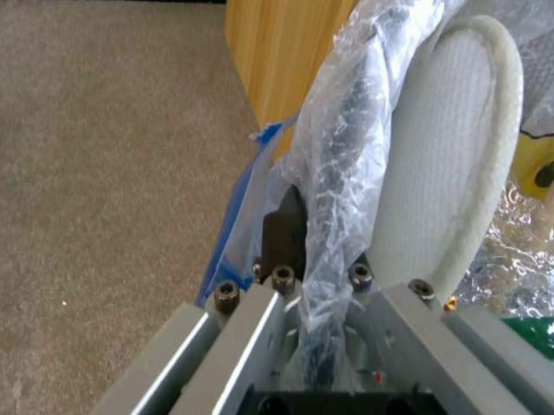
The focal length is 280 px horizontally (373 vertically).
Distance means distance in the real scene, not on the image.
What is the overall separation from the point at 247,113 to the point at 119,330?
1.283 ft

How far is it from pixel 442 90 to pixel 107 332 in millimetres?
401

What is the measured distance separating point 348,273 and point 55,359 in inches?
15.12

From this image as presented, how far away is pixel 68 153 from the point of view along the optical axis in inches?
18.09

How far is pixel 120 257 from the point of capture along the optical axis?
0.401 metres

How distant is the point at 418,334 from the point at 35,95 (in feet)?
2.144

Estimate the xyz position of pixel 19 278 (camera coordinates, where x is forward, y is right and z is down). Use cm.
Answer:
(35.9, -33.0, 6.8)

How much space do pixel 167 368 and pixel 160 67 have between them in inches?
25.16

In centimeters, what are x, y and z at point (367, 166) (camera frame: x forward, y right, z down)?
(10.0, 3.2, -1.1)

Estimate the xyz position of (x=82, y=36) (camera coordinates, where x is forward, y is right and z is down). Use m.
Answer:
(0.595, -0.413, -0.273)

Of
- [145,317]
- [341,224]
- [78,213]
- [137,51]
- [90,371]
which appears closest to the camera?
[341,224]

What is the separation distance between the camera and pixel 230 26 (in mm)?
666

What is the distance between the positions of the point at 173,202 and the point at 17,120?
0.281 meters

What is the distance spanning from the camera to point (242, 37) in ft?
2.004

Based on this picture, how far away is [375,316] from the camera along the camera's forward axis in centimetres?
8.8

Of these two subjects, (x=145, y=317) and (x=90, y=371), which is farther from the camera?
(x=145, y=317)

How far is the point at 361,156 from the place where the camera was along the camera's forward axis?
9.9 cm

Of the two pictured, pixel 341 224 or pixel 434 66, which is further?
pixel 434 66

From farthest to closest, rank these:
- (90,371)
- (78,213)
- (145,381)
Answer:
(78,213) > (90,371) > (145,381)

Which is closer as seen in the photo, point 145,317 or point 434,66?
point 434,66

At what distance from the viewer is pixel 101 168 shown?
18.18 inches

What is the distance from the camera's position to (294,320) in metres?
0.097

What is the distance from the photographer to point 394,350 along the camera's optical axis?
80mm
